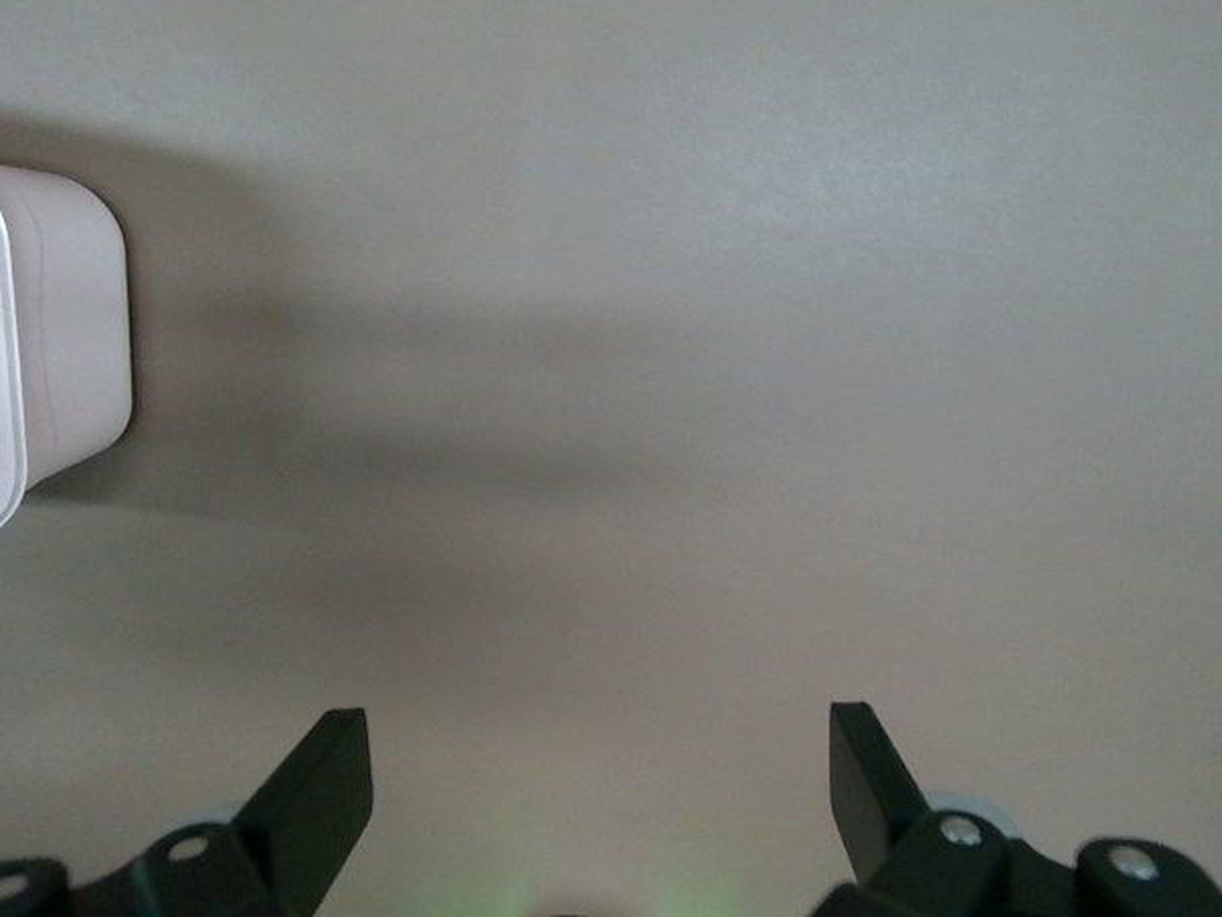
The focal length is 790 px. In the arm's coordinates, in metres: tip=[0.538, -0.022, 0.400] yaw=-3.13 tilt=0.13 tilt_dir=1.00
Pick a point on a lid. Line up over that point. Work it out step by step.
Lid: pixel (61, 332)
Where the gripper would land: (671, 392)
Gap right in the picture: about -0.340 m
Gap up in the picture: about 0.057 m
Picture right, in the arm's axes = (cos(yaw), sin(yaw)) = (cos(-3.13), sin(-3.13)) = (-1.000, -0.012)
Picture up, in the arm's axes = (-sin(yaw), cos(yaw)) = (0.012, -1.000)
Move = gap right * picture right + gap up * picture up = -0.340 * (-1.000, -0.012) + 0.057 * (0.012, -1.000) = (0.341, -0.053) m
Target = tip + move = (0.538, -0.022) + (0.341, -0.053) = (0.879, -0.075) m
Distance to move = sqrt(0.341^2 + (-0.053)^2) = 0.345 m
Lined up before moving (within 0.02 m)? 0.345 >= 0.02, so no
